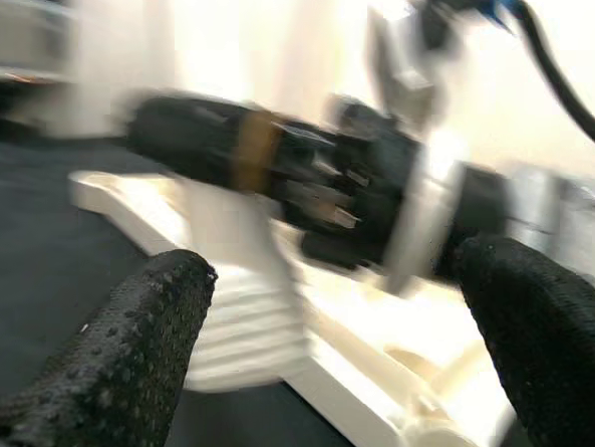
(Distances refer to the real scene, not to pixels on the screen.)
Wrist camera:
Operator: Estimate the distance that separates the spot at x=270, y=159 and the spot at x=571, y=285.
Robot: 10.5 cm
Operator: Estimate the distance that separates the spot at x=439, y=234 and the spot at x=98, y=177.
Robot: 49.4 cm
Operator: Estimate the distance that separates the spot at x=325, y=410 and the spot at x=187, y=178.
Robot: 19.4 cm
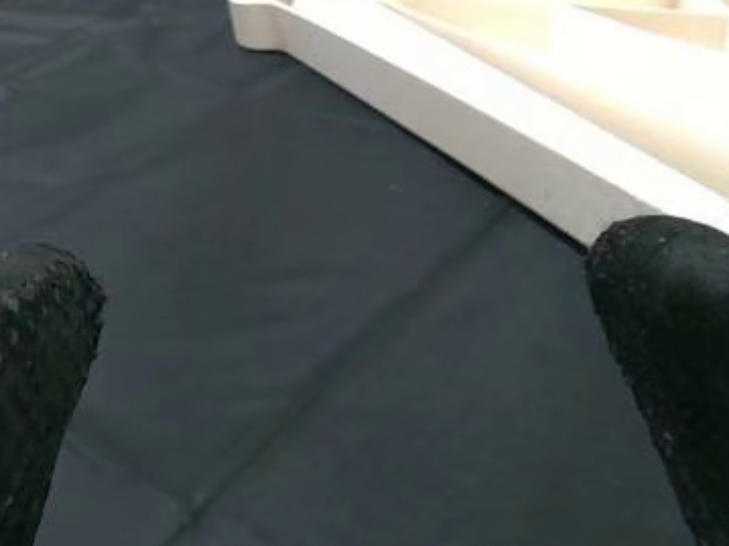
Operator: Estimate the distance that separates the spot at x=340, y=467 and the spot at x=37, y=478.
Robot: 17.9 cm
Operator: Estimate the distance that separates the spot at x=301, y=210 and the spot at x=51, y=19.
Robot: 40.1 cm
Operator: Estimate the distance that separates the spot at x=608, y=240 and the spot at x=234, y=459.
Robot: 18.0 cm
